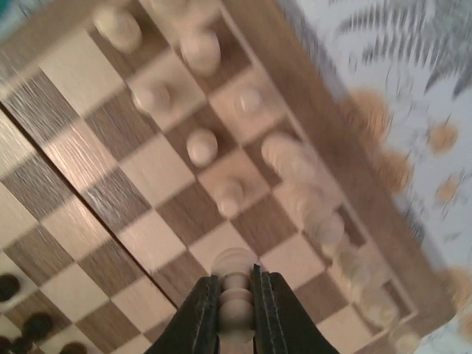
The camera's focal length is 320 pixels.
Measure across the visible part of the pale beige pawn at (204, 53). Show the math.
True size ≈ 1.6 cm
Opposite edges: (184, 58), (219, 50)
Size in pixels = √((219 − 184)² + (58 − 50)²) = 36 px
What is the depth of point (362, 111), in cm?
19.6
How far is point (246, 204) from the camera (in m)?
0.18
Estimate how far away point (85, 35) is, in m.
0.15
